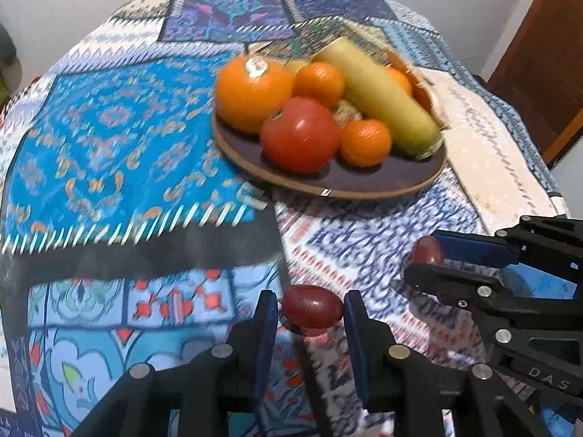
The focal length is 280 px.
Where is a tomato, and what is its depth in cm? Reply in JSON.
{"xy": [301, 135], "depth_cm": 15.0}
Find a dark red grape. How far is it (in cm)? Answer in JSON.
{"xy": [312, 312], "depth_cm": 11.4}
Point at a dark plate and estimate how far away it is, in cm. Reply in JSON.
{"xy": [347, 181], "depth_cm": 18.3}
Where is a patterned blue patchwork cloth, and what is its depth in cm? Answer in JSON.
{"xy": [121, 154], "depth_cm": 16.8}
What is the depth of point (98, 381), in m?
0.10
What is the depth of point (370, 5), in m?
0.40
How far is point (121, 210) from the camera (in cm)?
15.3
